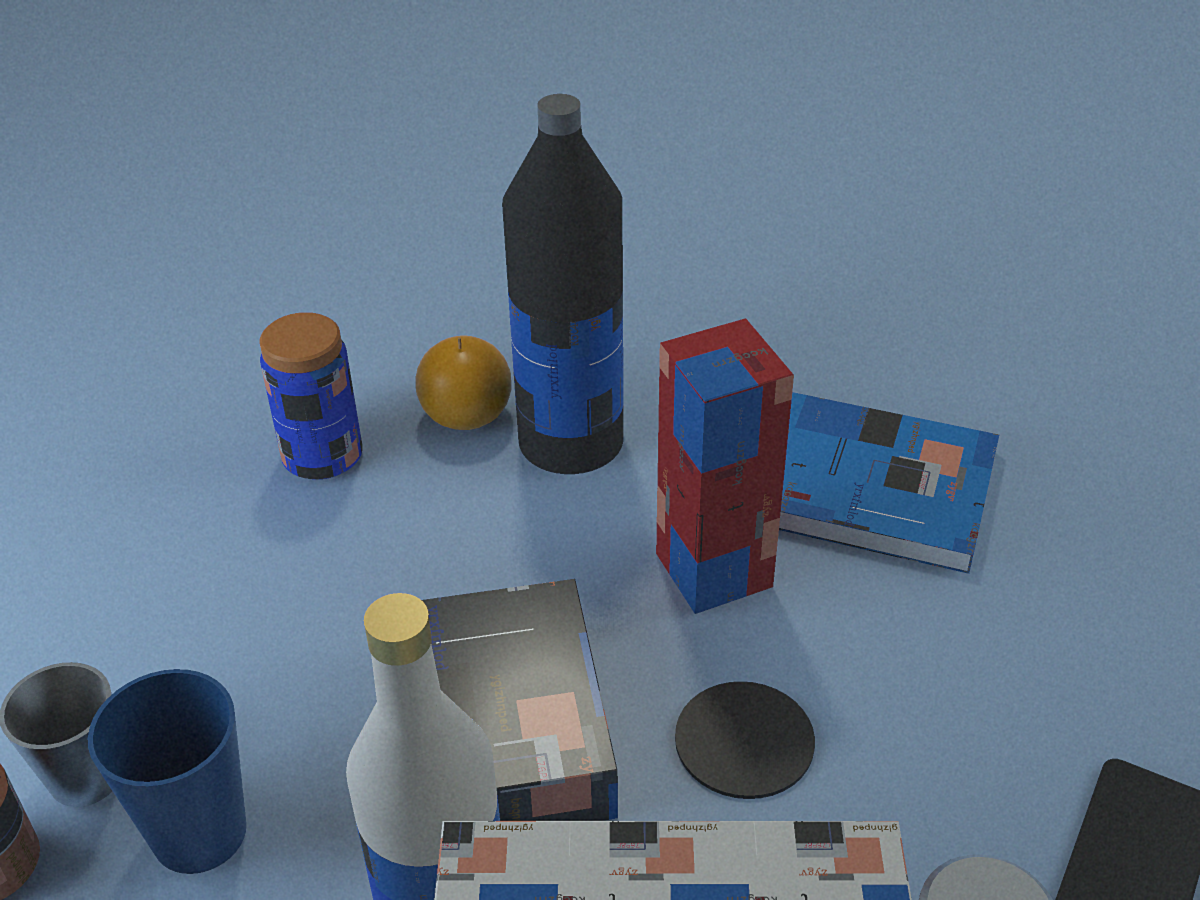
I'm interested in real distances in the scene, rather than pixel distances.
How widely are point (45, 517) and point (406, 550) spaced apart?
29.4 centimetres

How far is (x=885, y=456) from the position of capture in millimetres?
1170

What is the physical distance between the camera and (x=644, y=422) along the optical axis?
1236 millimetres

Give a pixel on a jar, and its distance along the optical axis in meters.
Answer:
[310, 395], 1.123 meters

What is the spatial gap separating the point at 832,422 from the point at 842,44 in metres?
0.708

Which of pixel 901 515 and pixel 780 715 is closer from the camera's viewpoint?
pixel 780 715

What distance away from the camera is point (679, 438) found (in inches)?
39.39

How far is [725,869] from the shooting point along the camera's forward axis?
0.578 m

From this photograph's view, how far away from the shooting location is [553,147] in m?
1.018

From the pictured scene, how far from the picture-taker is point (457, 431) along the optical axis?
1231mm

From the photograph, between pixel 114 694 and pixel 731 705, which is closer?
pixel 114 694

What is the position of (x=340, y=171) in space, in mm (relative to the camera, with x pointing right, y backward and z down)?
(-273, -1538, -293)

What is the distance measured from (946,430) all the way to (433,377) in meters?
0.420

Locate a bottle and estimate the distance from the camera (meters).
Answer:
(565,296), 1.069 meters

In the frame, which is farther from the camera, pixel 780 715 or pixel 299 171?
pixel 299 171

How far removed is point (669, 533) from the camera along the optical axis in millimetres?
1078

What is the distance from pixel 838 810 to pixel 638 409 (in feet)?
1.376

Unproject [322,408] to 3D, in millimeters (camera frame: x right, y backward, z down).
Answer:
(-215, -1135, -32)

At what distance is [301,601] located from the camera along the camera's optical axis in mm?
1092
